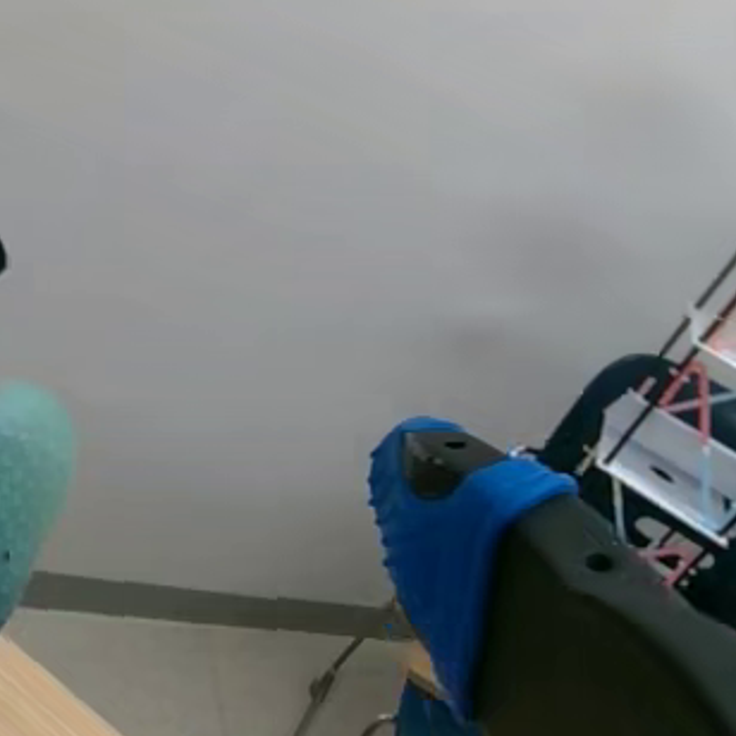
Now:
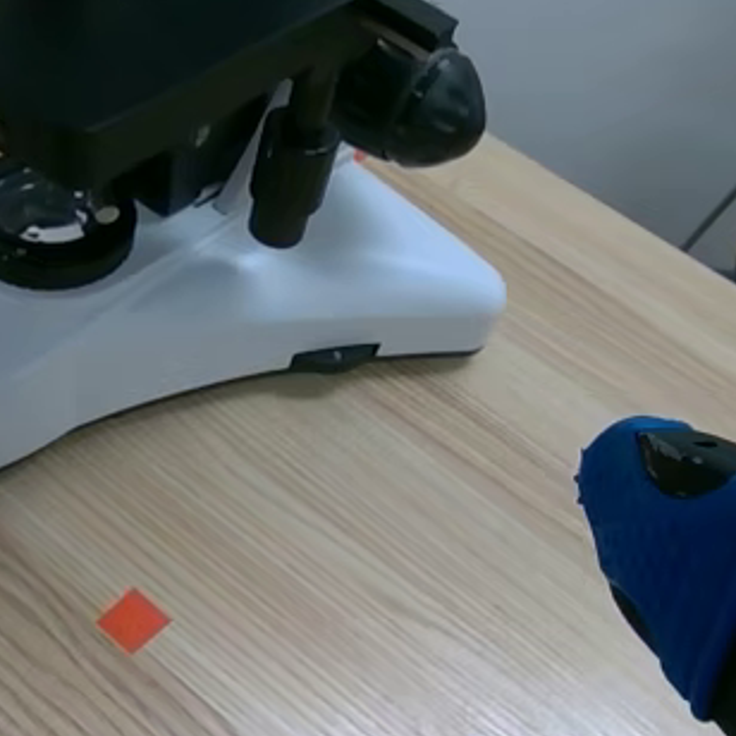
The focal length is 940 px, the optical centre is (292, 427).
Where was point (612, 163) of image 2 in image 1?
[318, 527]
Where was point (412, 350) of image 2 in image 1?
out of view
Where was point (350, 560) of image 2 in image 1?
out of view
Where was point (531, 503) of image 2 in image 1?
out of view
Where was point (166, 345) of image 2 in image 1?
out of view
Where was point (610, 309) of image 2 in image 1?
out of view
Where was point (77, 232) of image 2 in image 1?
out of view
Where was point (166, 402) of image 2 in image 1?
out of view
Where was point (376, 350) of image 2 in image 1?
out of view
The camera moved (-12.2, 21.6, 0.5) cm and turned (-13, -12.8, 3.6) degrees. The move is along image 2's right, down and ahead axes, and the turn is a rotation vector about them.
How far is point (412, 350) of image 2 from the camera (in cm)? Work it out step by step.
Same point in image 1: out of view, so can't triangulate
Estimated depth ≈ 43.5 cm
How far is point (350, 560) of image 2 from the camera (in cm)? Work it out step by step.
Same point in image 1: out of view, so can't triangulate
Estimated depth ≈ 37.7 cm
